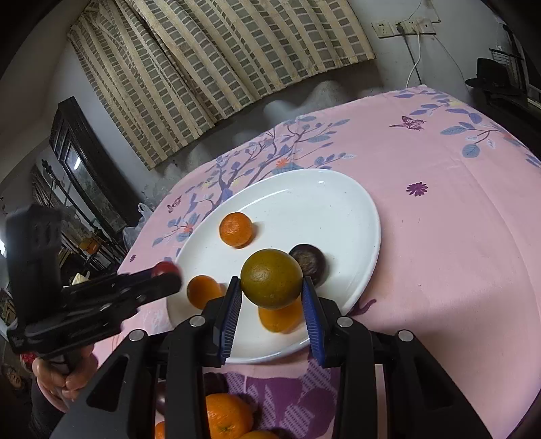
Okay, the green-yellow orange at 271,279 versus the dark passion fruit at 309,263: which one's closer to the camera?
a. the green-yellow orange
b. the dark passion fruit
a

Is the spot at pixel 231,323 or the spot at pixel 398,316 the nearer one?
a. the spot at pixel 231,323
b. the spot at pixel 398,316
a

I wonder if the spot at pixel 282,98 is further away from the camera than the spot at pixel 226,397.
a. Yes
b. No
a

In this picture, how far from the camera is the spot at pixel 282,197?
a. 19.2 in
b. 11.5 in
b

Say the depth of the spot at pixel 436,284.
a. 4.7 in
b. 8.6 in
a

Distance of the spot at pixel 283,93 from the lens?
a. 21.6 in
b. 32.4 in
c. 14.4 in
b

